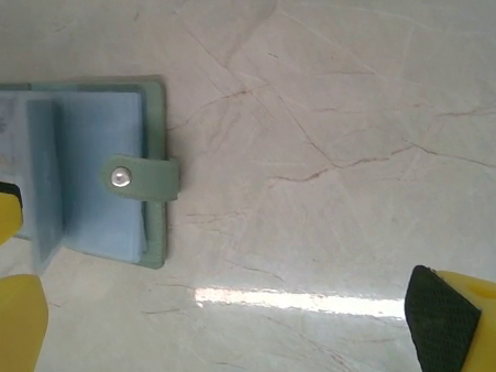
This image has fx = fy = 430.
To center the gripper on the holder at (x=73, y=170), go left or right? left
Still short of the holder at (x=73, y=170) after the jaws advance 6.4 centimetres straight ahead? yes
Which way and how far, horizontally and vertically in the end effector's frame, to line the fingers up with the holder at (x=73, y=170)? left by 9.0 centimetres / down by 6.0 centimetres
